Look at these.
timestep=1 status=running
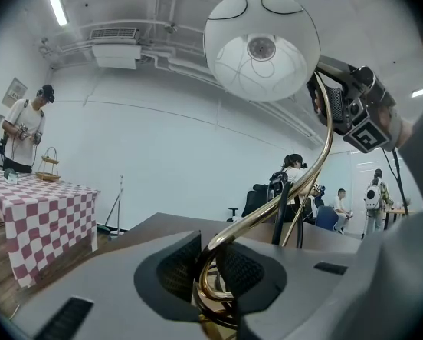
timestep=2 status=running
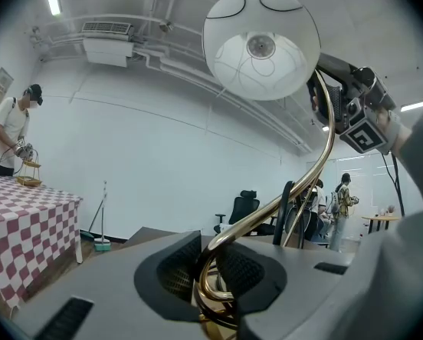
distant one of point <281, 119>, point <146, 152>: point <281, 119>
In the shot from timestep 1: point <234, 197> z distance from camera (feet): 7
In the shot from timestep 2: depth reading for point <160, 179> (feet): 6
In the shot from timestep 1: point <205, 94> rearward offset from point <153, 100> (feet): 1
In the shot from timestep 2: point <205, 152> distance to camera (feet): 7
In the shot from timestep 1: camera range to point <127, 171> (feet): 5
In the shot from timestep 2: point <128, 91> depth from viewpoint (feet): 5
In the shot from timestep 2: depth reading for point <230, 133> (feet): 8
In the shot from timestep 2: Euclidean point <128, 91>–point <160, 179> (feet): 5
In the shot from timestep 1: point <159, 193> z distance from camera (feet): 6
